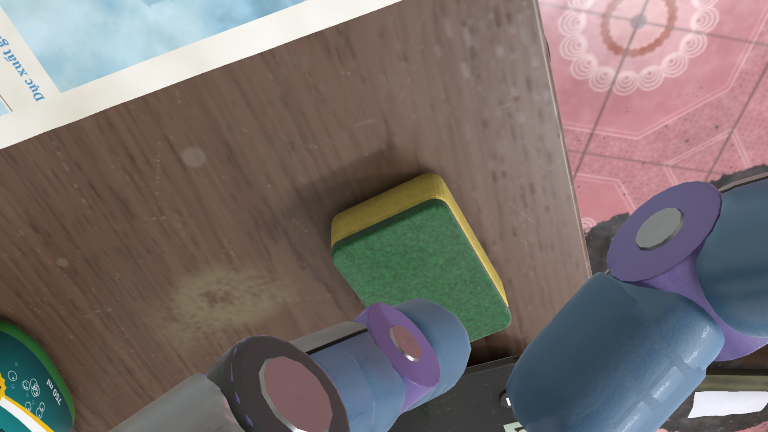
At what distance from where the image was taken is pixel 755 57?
122.2cm

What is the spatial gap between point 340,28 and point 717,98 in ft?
3.672

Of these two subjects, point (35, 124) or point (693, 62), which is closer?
point (35, 124)

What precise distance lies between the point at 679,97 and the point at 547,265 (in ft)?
3.187

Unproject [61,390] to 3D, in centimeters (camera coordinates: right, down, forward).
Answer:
(-19.5, 10.5, 43.9)

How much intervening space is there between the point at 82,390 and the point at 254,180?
19.6cm

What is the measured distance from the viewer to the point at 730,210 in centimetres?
9.7

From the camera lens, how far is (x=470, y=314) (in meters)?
0.390

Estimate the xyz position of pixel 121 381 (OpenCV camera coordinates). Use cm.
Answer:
(-16.3, 10.3, 45.3)

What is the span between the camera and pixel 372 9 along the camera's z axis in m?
0.322

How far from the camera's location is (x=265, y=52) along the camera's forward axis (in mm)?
331

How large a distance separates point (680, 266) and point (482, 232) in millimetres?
298

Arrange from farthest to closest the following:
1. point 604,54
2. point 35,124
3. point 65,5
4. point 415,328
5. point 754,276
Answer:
1. point 604,54
2. point 35,124
3. point 65,5
4. point 415,328
5. point 754,276

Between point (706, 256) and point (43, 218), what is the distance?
35.7 cm

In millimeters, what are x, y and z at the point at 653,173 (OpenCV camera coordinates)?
(500, -79, 1350)

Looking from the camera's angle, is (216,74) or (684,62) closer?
(216,74)

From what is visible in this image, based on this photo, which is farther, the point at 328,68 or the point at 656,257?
the point at 328,68

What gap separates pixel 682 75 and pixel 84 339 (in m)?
1.101

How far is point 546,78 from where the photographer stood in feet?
1.135

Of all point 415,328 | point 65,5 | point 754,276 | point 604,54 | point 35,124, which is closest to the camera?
point 754,276

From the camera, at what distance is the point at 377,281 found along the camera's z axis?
37.3 cm

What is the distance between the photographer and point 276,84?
0.341m

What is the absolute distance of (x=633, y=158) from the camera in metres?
1.329
